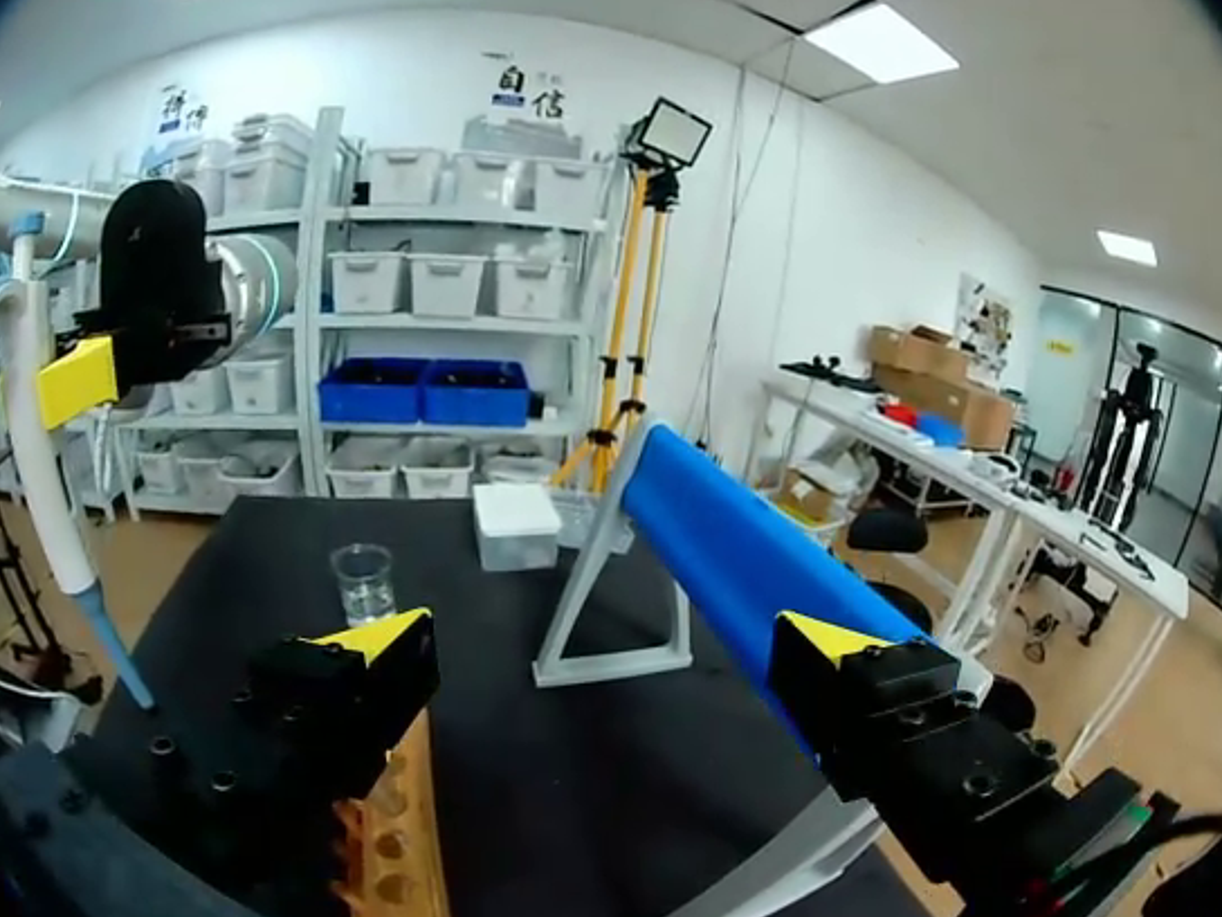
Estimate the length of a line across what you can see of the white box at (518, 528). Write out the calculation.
True span ≈ 10.3 cm
Endpoints: (477, 528), (558, 528)
Span in the image = 558 − 477 = 81 px
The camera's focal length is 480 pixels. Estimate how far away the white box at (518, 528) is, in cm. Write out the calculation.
Distance from the camera = focal length × true span / span in the image = 480 × 10.3 / 81 = 61.0 cm
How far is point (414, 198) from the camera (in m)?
1.483
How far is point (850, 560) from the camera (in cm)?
217.1
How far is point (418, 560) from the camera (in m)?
0.585
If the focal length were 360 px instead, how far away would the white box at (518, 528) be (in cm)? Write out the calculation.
Distance from the camera = focal length × true span / span in the image = 360 × 10.3 / 81 = 45.8 cm
